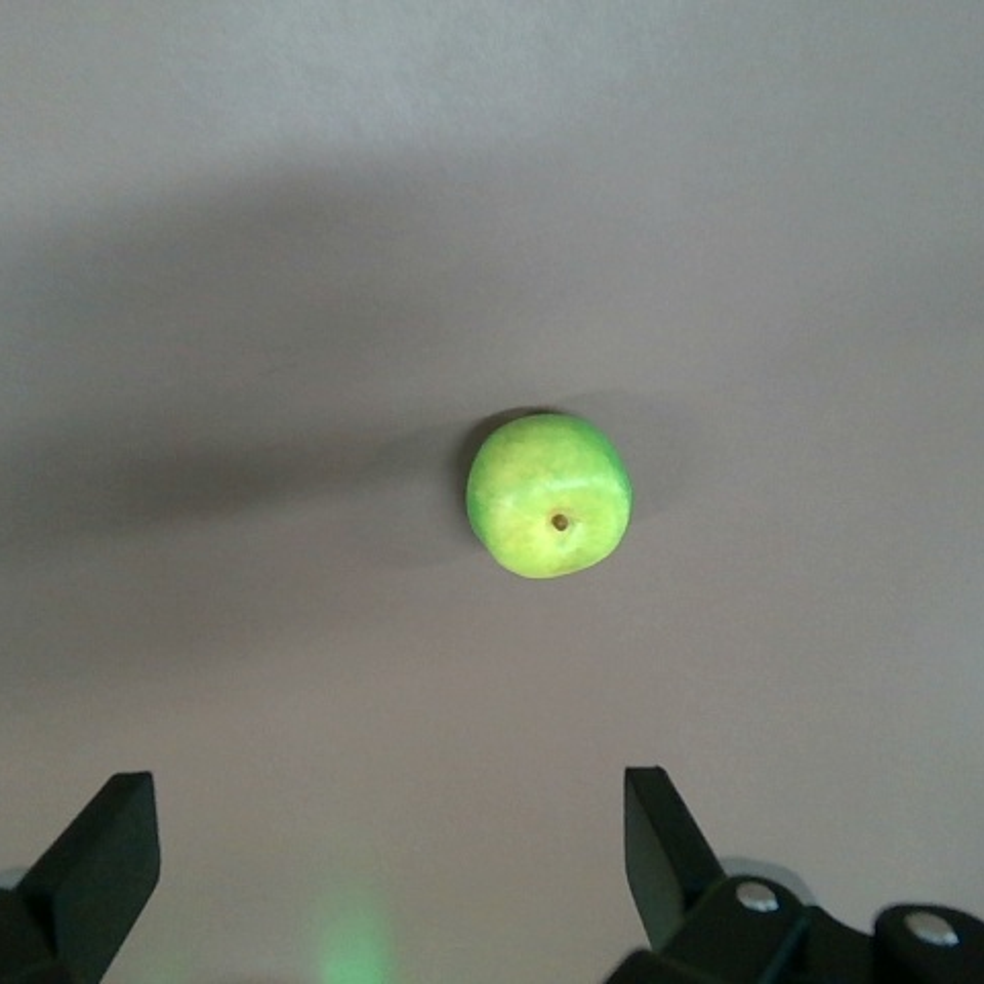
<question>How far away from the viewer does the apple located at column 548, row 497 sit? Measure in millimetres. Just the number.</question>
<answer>378</answer>
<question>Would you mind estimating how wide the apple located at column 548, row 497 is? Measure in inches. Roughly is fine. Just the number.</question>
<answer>3</answer>
